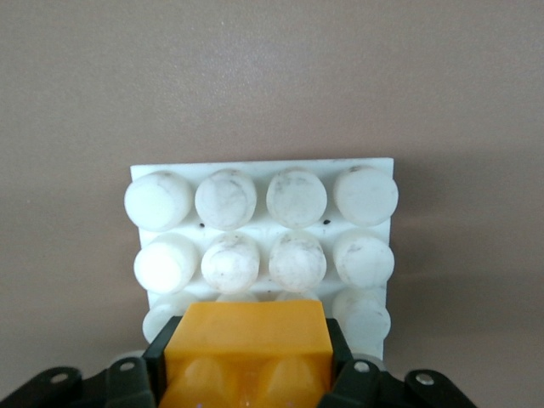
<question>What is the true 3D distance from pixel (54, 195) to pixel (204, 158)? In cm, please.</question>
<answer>8.2 centimetres</answer>
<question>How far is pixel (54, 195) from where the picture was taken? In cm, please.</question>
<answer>17.1 centimetres</answer>
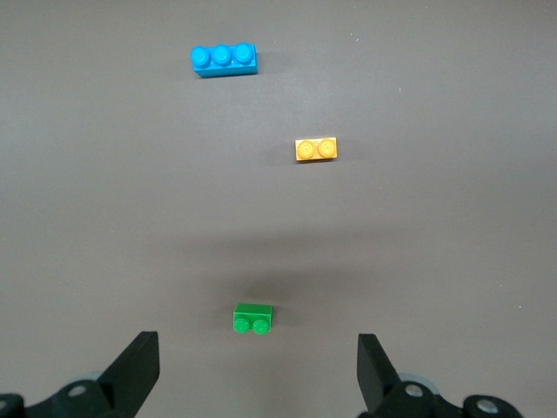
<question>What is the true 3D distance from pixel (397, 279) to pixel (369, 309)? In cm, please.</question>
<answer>7.3 centimetres</answer>
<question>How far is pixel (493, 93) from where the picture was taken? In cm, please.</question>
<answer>53.4 centimetres</answer>
